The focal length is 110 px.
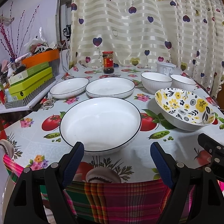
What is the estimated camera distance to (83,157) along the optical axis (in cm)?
17.7

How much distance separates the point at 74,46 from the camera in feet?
1.89

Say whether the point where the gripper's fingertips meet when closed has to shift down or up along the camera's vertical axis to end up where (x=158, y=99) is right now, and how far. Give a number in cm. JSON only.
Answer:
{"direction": "up", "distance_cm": 7.2}

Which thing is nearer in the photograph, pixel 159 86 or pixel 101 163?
pixel 101 163

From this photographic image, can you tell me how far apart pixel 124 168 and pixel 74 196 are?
3.94 inches

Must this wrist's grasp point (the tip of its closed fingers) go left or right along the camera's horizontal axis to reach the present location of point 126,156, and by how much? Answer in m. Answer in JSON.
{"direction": "right", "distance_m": 0.020}

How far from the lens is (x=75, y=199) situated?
0.419ft

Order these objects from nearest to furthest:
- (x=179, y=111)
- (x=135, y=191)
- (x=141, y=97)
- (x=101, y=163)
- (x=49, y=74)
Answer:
(x=135, y=191), (x=101, y=163), (x=179, y=111), (x=141, y=97), (x=49, y=74)

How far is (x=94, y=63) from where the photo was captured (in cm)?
72.2

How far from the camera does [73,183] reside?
0.13 meters

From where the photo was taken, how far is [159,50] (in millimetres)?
639

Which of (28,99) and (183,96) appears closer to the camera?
(183,96)

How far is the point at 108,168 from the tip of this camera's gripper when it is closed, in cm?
6.2

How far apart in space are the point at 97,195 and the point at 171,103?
1.008 feet

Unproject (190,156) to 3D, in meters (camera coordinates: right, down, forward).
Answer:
(0.153, 0.086, 0.153)

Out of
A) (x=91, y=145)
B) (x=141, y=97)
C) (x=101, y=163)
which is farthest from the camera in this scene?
(x=141, y=97)

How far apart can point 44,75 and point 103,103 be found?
461mm

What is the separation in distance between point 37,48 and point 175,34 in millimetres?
966

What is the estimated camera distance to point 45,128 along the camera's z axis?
244 mm

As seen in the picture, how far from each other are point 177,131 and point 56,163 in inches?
9.58

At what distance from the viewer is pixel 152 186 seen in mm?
124

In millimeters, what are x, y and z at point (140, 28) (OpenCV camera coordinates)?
(190, -577, 542)

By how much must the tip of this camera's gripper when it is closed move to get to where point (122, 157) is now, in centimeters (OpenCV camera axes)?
(1.4, 4.1, 4.5)

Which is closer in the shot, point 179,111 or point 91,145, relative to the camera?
point 91,145

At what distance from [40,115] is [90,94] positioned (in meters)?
0.18

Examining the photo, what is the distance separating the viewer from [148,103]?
31.3cm

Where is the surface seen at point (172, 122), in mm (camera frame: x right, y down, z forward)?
(128, 22, 200)
